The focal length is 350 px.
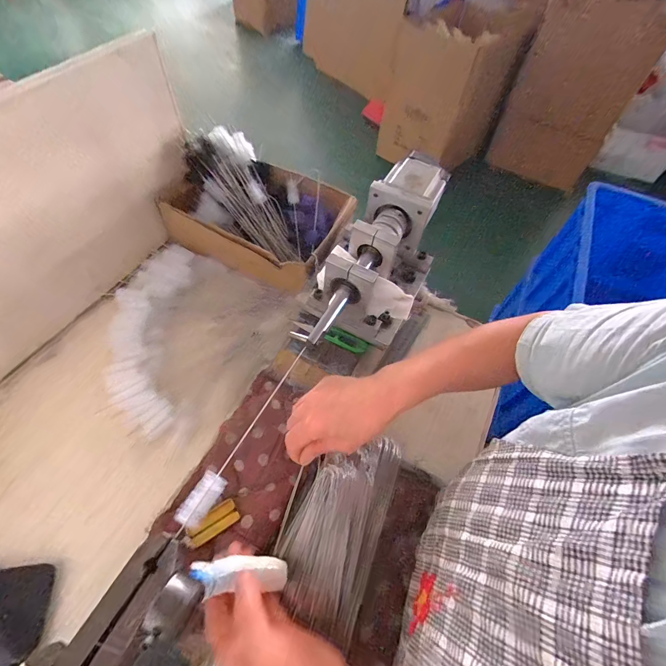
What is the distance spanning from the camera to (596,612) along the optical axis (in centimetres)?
16.4

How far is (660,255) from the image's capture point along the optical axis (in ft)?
2.637

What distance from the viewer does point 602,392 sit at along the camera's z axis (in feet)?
0.805

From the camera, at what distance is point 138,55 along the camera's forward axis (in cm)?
43.3

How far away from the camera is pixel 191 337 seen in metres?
0.517

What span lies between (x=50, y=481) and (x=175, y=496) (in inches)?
7.53

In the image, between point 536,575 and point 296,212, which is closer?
point 536,575

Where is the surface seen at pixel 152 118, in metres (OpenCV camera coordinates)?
(-0.264, -0.313, 0.496)

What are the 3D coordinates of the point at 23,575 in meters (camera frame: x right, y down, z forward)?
(-0.321, 0.250, 0.355)

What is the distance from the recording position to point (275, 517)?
1.201 feet

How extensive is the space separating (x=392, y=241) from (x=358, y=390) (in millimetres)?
194

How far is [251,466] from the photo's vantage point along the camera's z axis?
1.244 ft

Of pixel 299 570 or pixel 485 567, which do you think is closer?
pixel 485 567

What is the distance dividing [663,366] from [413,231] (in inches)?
12.81

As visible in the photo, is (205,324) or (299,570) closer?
(299,570)

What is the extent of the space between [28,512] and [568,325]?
60.0 centimetres

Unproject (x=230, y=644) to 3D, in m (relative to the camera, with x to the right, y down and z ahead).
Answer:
(-0.077, 0.234, 0.261)

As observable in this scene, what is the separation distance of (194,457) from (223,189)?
16.38 inches

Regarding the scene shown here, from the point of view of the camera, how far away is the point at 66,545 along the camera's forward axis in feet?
1.233

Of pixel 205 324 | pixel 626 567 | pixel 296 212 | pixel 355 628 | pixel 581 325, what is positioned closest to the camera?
pixel 626 567

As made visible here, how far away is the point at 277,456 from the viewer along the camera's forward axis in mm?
389

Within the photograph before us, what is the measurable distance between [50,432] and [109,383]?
0.100m

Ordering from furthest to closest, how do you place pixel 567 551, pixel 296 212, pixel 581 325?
pixel 296 212
pixel 581 325
pixel 567 551
